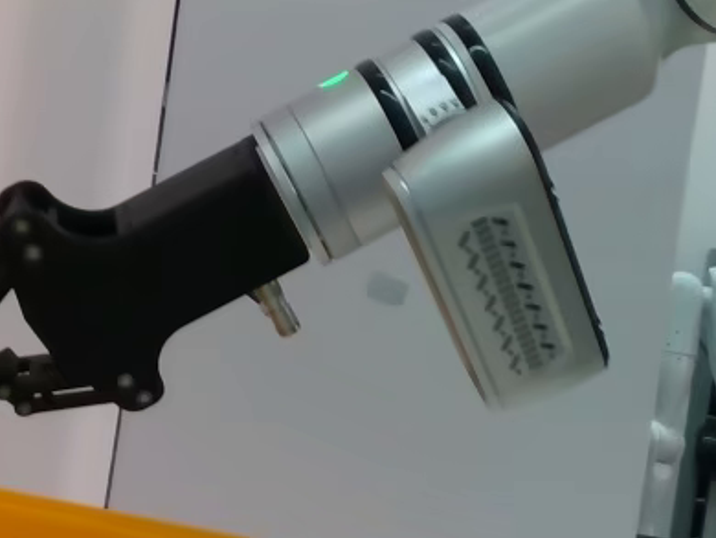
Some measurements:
If you stretched a string from the spot at <705, 155> straight to the spot at <294, 347>, how long would it be? (Unit: mm) Approximately 1894 millimetres
The spot at <94, 112> closer than the spot at <707, 349>? Yes
Can you tell if the spot at <715, 149> is closer to the camera than the spot at <294, 347>? No
how much further back is the spot at <705, 155> compared to the spot at <279, 35>
(Unit: mm) Approximately 1656 millimetres
What's the distance to the spot at <90, 182> from the camera position? (Unit: mm) Approximately 803 millimetres
Distance, the spot at <707, 349> to the spot at <90, 182>? (Unit: mm) Approximately 1714 millimetres
Give me the direct distance from the spot at <279, 35> to the spot at <94, 112>. (Unit: mm) Approximately 153 millimetres
